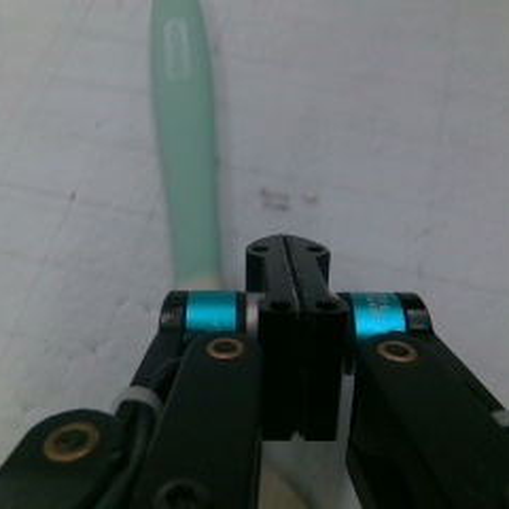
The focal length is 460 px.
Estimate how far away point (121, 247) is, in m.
0.123
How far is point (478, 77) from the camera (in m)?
0.136
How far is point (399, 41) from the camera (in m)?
0.144
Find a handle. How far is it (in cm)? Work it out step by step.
Position in the image: (185, 136)
Opposite edges: (157, 144), (217, 140)
Size in the image = sqrt((217 - 157)**2 + (144 - 140)**2) = 60 px
True size ~ 1.7 cm
Depth = focal length * true size / size in the image = 460 * 1.7 / 60 = 13.0 cm
